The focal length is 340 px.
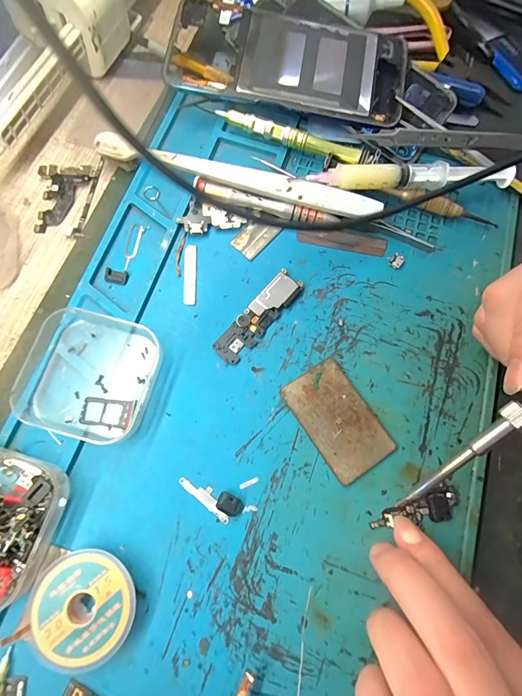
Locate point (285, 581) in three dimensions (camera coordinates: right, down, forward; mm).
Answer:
(12, 115, 167)

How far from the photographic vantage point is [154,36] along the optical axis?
265 mm

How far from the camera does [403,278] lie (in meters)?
0.212

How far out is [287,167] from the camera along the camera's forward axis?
23.5 centimetres

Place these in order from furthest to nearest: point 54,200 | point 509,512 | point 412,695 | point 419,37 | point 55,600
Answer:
point 419,37 → point 54,200 → point 509,512 → point 55,600 → point 412,695

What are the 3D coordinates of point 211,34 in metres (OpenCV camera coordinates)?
(-0.038, -0.241, 0.262)

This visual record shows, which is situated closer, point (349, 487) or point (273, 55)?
point (349, 487)

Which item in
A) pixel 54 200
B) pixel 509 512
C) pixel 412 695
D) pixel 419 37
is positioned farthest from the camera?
pixel 419 37

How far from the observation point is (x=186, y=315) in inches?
7.95

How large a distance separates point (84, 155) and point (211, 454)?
216 millimetres

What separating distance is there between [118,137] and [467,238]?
9.16 inches

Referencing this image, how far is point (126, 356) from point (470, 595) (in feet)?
0.640

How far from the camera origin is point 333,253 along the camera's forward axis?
8.49 inches

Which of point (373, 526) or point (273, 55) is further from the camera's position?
point (273, 55)

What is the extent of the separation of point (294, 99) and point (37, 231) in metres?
0.187

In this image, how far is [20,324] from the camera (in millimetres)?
202

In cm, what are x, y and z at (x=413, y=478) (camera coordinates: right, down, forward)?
(8.1, 7.0, 18.1)

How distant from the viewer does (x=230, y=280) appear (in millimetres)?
209

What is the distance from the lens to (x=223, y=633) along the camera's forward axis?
16.0 cm

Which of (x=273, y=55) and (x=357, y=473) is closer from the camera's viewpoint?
(x=357, y=473)

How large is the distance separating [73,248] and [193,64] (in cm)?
16.1

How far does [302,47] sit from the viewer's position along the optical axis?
0.771ft

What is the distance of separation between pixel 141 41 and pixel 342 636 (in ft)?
1.300
